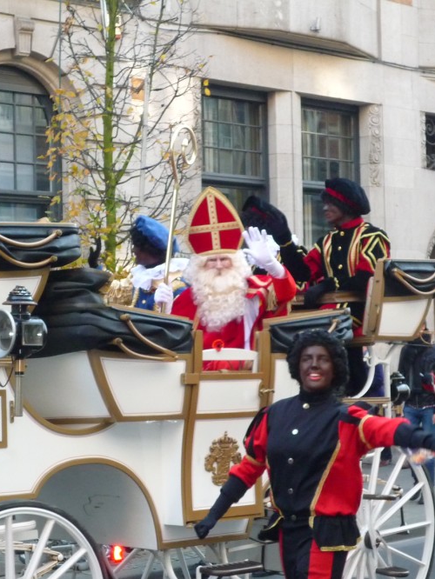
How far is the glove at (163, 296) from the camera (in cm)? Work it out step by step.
Edges: (163, 281), (163, 313)
True size: about 16.3 cm
Size in the image = 313 - 281 = 32 px
Focal length: about 1440 px
Depth = focal length * true size / size in the image = 1440 * 16.3 / 32 = 733.5 cm
